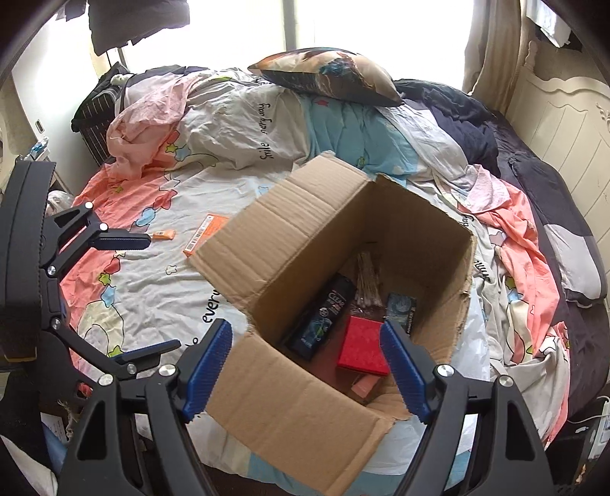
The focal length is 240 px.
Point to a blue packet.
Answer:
(400,305)

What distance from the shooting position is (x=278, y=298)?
0.23m

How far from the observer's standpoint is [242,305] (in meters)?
0.19

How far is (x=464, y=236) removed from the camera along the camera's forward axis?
9.88 inches

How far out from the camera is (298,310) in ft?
1.02

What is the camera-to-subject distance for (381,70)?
43.5 centimetres

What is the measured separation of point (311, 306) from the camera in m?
0.33

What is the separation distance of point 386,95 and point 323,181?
37.4cm

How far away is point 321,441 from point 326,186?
0.26 metres

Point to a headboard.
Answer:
(564, 126)

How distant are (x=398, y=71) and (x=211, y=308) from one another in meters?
1.37

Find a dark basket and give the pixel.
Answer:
[99, 115]

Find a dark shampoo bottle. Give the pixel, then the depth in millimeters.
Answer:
(322, 317), 311 millimeters

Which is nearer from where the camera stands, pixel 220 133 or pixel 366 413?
pixel 366 413

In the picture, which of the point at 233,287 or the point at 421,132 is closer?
the point at 233,287

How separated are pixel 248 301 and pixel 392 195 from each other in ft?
0.74

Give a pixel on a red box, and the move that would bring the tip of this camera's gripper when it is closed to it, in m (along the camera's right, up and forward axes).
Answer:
[362, 349], offset (0.069, -0.072, 0.138)

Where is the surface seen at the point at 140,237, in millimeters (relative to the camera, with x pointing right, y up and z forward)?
(-142, 20, 165)

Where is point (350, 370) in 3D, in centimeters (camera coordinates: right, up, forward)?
(6.1, -14.6, 28.5)

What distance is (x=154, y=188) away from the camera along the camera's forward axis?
21.03 inches

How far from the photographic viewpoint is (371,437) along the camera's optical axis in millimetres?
131

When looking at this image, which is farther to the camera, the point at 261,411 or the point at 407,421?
the point at 407,421
